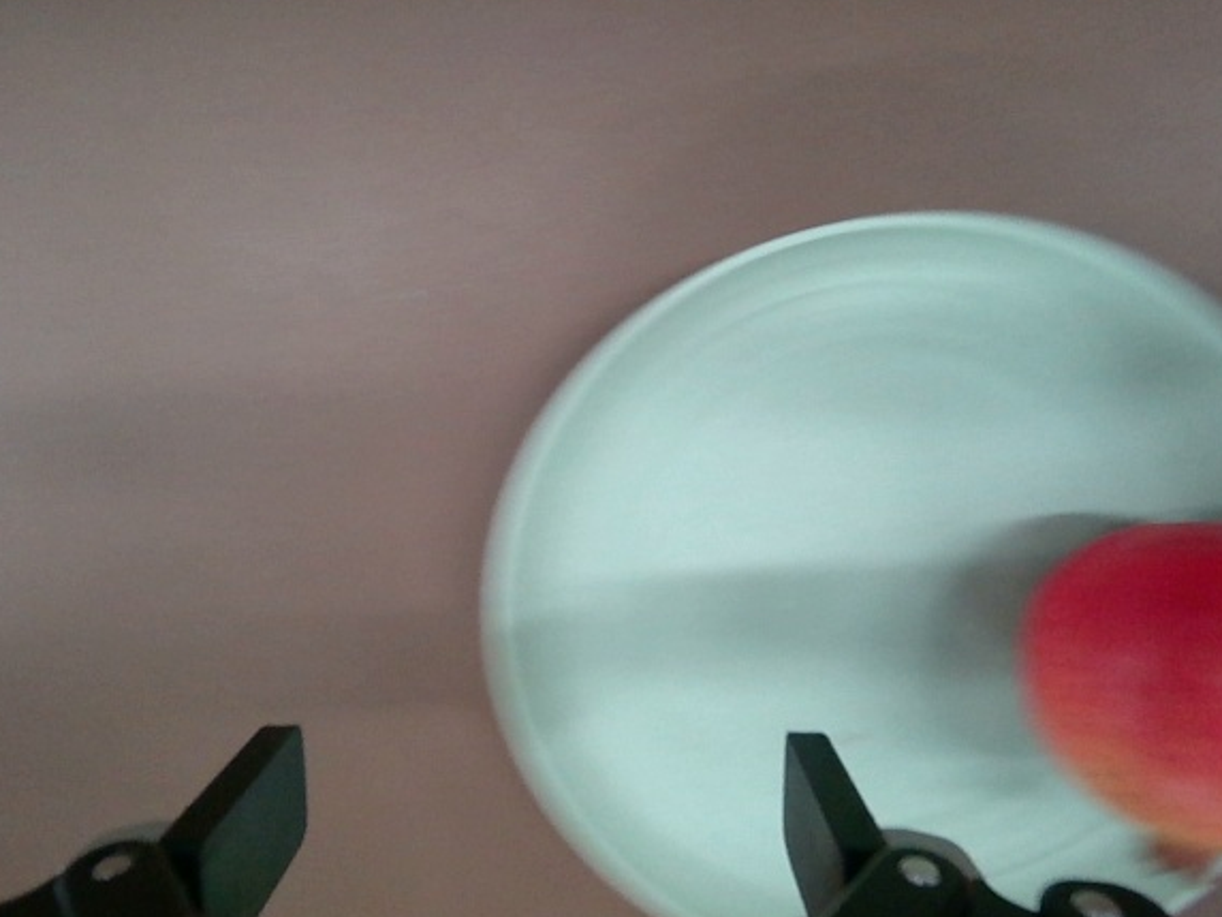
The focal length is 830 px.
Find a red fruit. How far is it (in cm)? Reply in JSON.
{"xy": [1167, 674], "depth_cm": 18.4}
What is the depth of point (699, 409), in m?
0.238
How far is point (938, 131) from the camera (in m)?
0.222
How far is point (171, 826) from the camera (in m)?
0.116
